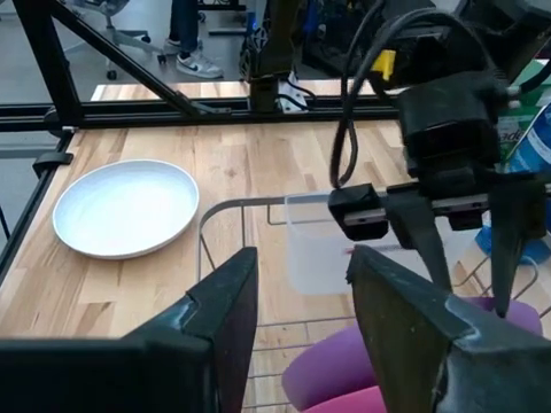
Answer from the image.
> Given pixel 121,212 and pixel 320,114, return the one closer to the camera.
pixel 121,212
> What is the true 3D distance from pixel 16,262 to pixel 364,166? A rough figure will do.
53 cm
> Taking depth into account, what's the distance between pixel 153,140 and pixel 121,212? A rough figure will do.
19 cm
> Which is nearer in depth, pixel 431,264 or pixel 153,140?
pixel 431,264
